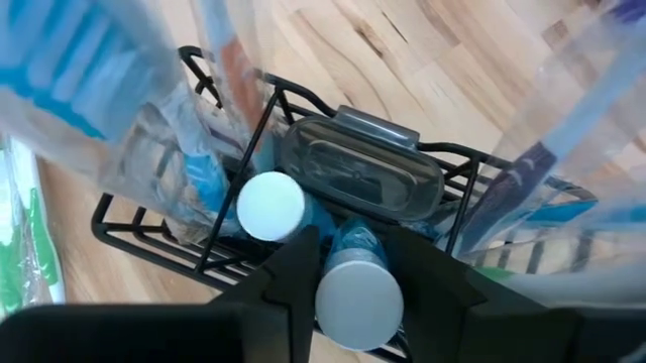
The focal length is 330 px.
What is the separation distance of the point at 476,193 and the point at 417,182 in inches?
0.78

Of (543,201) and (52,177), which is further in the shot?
(52,177)

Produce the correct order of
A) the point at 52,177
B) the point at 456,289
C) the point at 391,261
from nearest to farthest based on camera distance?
the point at 456,289 → the point at 391,261 → the point at 52,177

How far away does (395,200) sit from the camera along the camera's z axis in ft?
0.383

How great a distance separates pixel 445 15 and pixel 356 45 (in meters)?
0.066

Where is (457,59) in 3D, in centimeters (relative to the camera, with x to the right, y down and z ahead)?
(9.1, -8.3, 22.1)

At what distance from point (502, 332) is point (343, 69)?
0.201 m

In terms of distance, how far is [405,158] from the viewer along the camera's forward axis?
0.386ft

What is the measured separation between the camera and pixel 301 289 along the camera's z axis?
0.225ft

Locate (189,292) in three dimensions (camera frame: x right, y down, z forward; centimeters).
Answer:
(-8.3, 6.8, 20.2)

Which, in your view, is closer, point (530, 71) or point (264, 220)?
point (264, 220)

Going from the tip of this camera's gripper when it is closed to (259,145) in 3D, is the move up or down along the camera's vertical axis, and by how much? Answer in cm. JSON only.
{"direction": "up", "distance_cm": 3.2}

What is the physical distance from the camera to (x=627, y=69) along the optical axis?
0.063 meters

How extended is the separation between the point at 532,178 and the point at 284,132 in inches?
3.36

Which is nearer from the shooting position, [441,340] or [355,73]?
[441,340]

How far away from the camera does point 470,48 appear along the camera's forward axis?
0.728 ft

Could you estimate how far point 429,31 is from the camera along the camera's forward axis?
0.225m

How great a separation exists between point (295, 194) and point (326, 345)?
134 mm

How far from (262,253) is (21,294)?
17.1 cm

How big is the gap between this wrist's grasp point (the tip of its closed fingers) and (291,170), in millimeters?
34

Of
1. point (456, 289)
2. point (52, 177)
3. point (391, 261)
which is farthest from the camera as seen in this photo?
point (52, 177)

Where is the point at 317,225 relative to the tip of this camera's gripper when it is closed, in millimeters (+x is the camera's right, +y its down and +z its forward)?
(-13, -4, 2)

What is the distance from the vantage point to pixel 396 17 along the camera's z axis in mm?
227

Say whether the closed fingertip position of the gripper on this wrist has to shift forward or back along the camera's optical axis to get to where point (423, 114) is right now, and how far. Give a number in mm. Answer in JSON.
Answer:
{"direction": "forward", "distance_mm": 106}

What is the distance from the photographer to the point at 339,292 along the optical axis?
0.258ft

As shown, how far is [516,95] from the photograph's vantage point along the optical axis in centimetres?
21.6

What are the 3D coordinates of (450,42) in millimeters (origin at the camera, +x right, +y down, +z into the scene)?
(87, -96, 223)
